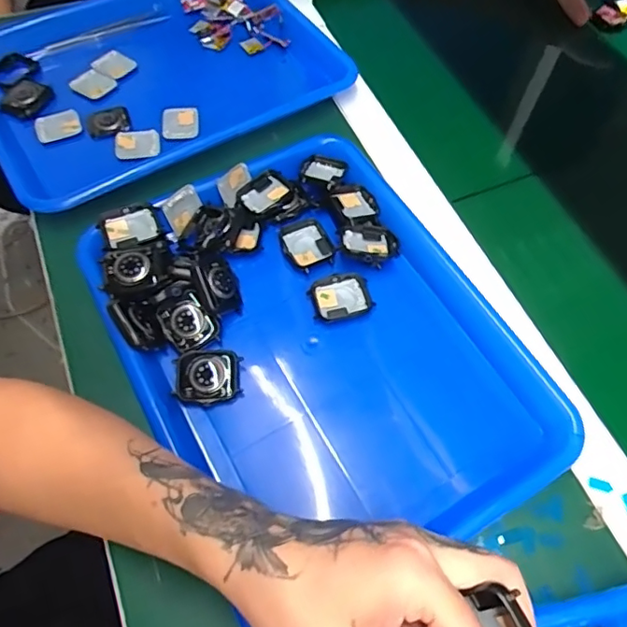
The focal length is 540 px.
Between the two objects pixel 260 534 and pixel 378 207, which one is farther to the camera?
pixel 378 207

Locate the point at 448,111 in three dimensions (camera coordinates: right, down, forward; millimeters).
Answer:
(231, -344, 893)

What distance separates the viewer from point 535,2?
74.7 centimetres

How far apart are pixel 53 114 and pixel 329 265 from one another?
300 millimetres

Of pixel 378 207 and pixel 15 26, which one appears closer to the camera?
pixel 378 207

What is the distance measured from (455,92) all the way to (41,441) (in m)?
0.805

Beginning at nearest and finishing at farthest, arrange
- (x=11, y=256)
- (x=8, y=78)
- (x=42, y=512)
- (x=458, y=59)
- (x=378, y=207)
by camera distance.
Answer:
(x=42, y=512), (x=378, y=207), (x=8, y=78), (x=458, y=59), (x=11, y=256)

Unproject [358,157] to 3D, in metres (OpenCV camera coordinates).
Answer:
(0.040, -0.137, 0.463)

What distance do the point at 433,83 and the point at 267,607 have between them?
0.811 m

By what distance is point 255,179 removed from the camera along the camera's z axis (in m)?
0.455

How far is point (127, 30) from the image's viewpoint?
1.866 ft

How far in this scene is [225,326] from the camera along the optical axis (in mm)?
406

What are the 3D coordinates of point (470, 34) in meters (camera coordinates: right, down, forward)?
(0.235, -0.417, 0.779)

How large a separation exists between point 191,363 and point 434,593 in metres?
0.227

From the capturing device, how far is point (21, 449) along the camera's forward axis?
30.9 centimetres

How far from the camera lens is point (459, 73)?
0.833 metres

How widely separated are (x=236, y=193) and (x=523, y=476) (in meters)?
0.304

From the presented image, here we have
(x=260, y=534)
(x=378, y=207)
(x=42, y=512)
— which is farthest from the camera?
(x=378, y=207)

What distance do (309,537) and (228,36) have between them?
51.2 cm

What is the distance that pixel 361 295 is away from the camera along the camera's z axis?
419mm

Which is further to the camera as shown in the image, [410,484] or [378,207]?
[378,207]

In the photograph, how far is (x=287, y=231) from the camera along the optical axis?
44.4 cm

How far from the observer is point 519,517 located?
35.2 cm
